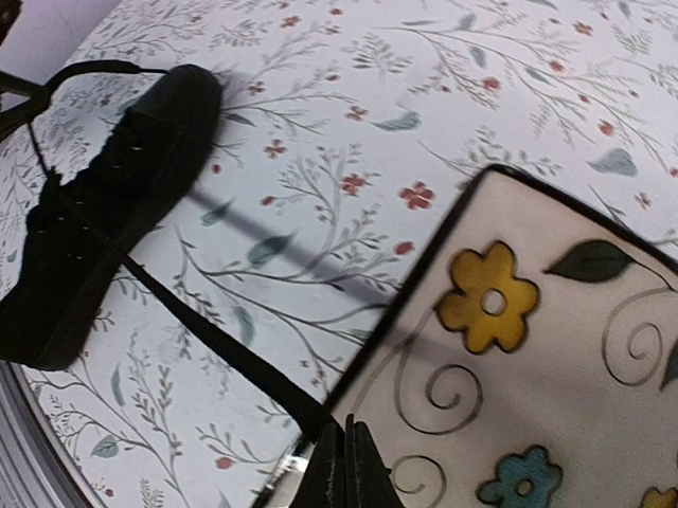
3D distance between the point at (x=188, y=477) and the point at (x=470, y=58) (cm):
31
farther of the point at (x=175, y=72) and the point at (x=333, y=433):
point at (x=175, y=72)
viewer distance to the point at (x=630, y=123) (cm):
16
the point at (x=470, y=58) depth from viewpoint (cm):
20
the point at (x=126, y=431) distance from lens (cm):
18
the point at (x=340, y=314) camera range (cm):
17
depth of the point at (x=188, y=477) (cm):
16
